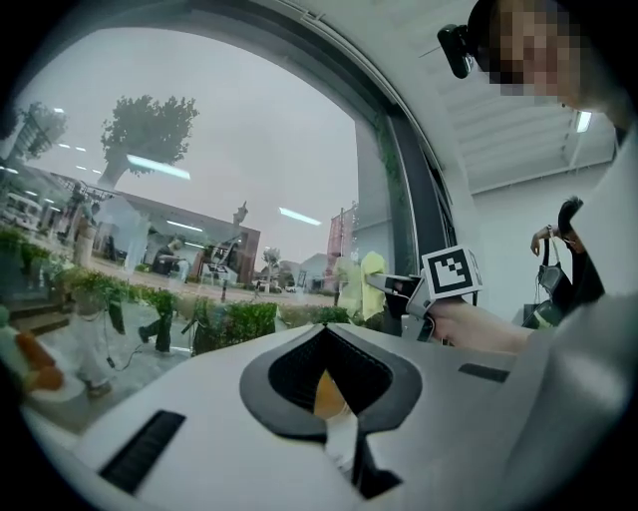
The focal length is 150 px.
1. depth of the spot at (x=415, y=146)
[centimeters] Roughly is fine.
~68 cm
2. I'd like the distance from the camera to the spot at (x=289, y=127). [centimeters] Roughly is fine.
~50 cm
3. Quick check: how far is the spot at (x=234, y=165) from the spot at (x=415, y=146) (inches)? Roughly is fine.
~37 in
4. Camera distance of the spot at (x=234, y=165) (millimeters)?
~376 mm
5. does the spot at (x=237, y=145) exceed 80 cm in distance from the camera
no
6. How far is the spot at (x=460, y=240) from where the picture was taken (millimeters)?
~1116 mm
